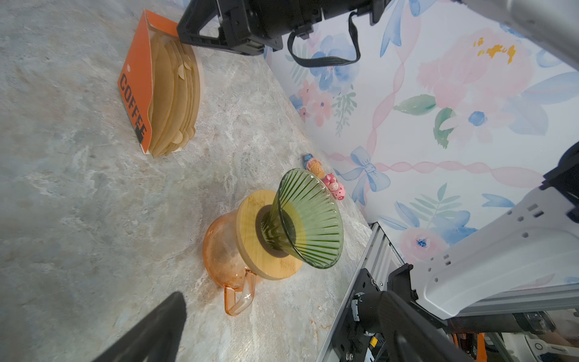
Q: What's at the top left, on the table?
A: An orange holder with brown coffee filters
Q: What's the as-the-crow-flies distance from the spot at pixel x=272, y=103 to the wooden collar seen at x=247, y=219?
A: 420 millimetres.
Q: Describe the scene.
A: A grey tabletop holds a clear orange vessel with a handle, a tan ring and a ribbed green glass cone, near an orange holder of brown paper filters. A floral-patterned backdrop runs along the far side. Black and white robot arm parts reach in from the top and right, and dark gripper fingers show at the bottom.
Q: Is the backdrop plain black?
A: No, it is pale with a floral pattern.
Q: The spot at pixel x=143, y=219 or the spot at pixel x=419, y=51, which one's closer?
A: The spot at pixel x=143, y=219.
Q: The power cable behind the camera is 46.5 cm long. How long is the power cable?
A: The power cable is 46.5 cm long.
